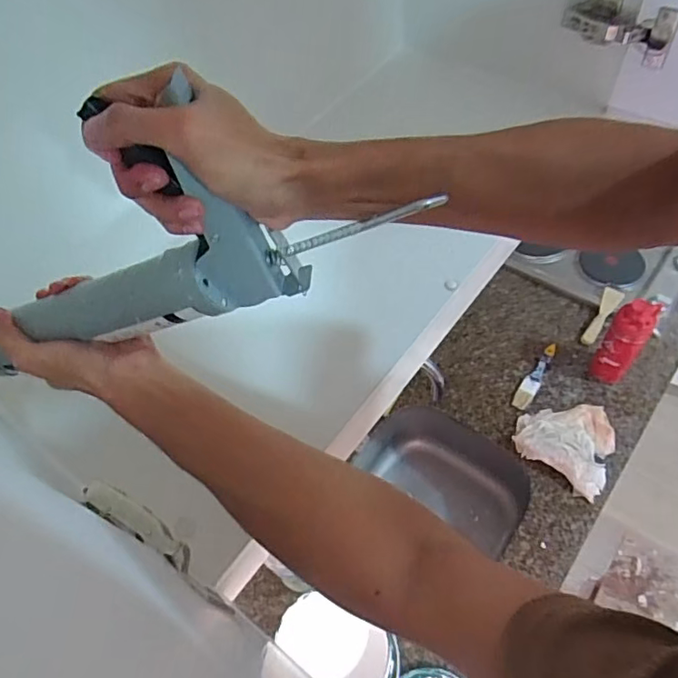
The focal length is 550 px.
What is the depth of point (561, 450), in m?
1.133
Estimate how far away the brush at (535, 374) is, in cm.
126.6
